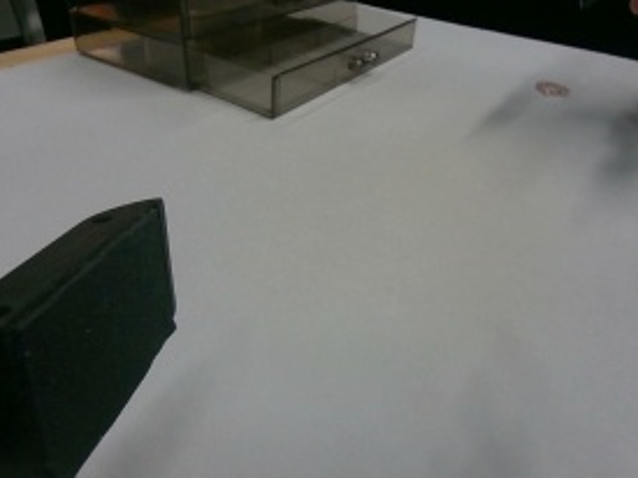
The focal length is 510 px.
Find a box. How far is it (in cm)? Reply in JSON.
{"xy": [228, 10], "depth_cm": 38.2}
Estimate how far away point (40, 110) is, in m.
0.335
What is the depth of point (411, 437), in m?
0.162
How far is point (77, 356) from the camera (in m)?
0.065
